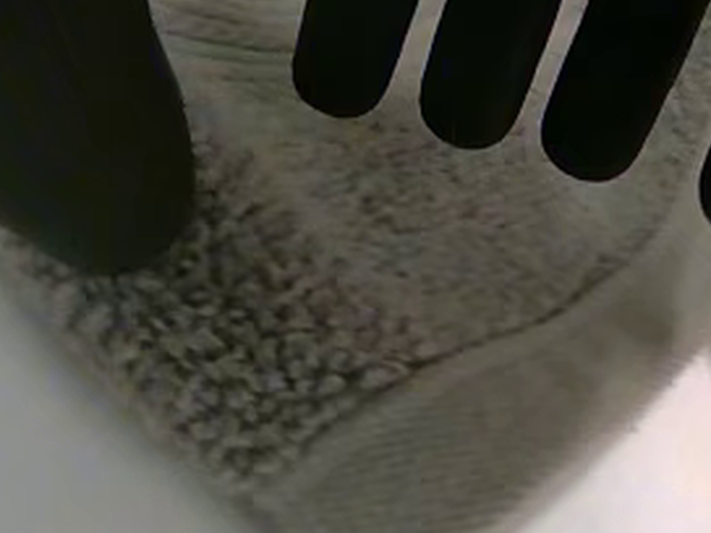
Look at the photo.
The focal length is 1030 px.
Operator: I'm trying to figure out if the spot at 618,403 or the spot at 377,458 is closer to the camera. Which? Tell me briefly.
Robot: Looks like the spot at 377,458.
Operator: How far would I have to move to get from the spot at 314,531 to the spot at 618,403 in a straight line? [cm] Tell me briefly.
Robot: About 6.5 centimeters.
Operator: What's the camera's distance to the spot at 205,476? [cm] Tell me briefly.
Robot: Around 12.7 centimeters.
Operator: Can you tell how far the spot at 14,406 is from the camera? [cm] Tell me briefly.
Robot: The spot at 14,406 sits about 12.1 centimeters away.
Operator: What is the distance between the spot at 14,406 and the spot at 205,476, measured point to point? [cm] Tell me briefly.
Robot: Around 2.4 centimeters.
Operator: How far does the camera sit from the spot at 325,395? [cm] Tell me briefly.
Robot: Around 13.9 centimeters.
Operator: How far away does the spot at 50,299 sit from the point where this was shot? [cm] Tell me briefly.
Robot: I'd say 13.2 centimeters.
